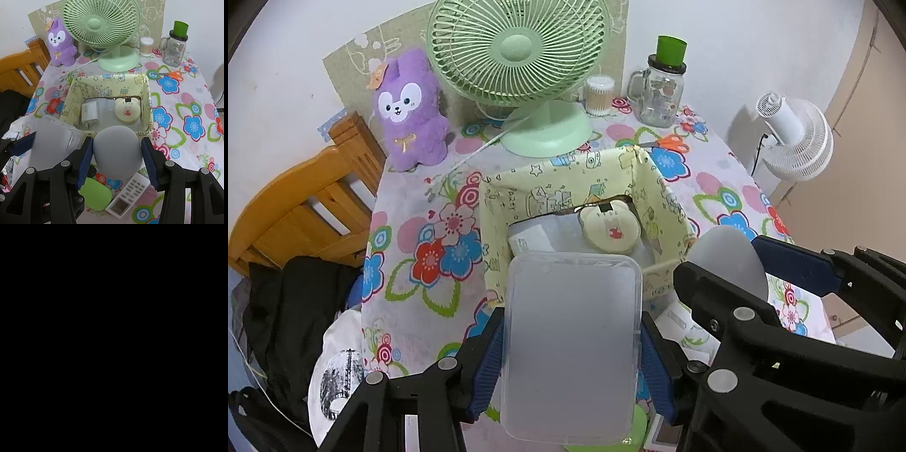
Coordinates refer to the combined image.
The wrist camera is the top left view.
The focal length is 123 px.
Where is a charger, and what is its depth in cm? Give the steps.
Location: (89, 114)
Edges: (89, 102), (90, 125)
Span in the image = sqrt((90 - 89)^2 + (125 - 102)^2) = 23 px
Real span ≈ 6.5 cm
Depth = focal length * real span / span in the image = 123 * 6.5 / 23 = 34.8 cm
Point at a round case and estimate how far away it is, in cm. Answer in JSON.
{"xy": [127, 111], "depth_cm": 33.7}
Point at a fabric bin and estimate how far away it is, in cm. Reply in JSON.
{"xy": [108, 92], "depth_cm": 34.4}
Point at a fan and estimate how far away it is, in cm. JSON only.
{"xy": [102, 23], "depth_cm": 24.6}
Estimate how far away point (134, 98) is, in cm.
35.9
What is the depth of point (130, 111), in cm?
33.7
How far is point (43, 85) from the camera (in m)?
0.448
